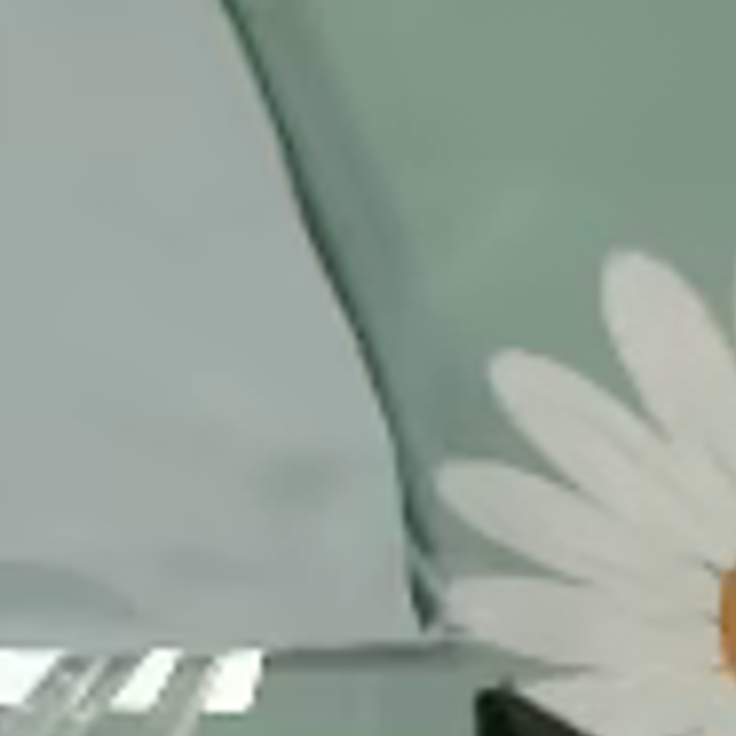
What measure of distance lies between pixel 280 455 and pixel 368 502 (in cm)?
1.5

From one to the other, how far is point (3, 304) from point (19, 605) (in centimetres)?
6.0

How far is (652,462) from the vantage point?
25.8cm

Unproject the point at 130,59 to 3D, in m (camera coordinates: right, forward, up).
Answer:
(-0.034, 0.257, 0.044)

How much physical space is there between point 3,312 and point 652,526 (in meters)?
0.105

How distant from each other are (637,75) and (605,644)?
0.285 ft

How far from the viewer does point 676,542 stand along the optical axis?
0.261 meters

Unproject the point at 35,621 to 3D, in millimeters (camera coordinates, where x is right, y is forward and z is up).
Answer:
(-58, 314, -44)

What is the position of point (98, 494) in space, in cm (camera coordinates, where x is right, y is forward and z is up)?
(-4.4, 29.4, -2.1)

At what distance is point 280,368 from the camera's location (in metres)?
0.272

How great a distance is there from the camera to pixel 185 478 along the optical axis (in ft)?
0.938

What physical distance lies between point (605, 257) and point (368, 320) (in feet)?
0.121

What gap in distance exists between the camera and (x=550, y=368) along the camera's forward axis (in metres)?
0.257

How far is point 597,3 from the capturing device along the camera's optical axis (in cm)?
23.2

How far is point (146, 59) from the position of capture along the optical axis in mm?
256

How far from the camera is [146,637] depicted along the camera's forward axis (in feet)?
1.005

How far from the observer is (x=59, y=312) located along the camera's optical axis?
0.280m

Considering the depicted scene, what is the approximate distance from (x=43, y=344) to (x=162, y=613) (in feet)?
0.168
